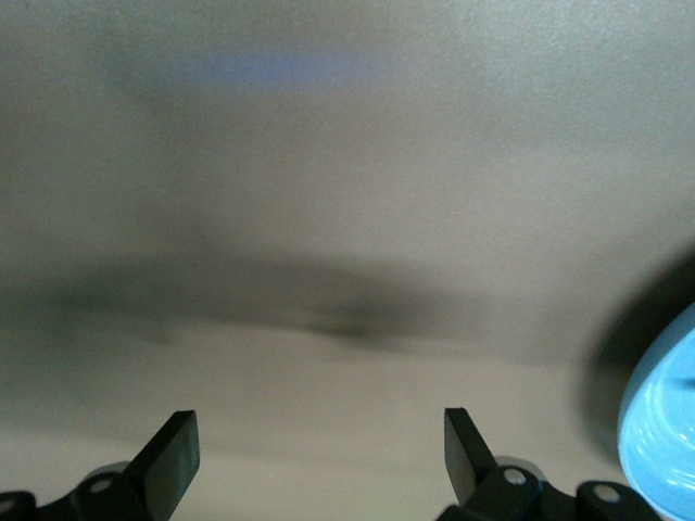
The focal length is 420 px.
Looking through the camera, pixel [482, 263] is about 6.9 inches away.
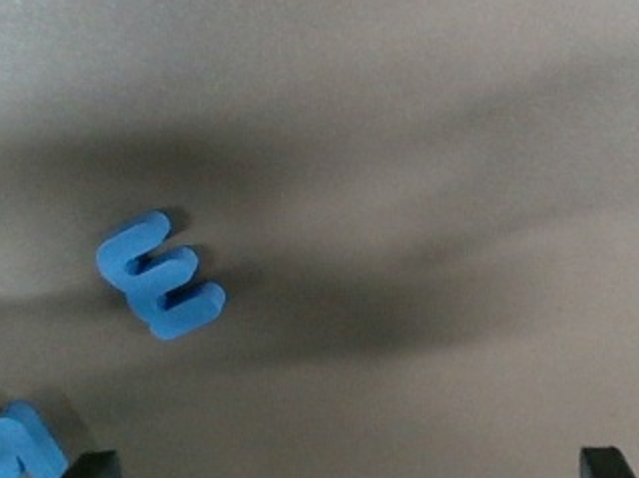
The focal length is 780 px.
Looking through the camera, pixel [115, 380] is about 10.4 inches away.
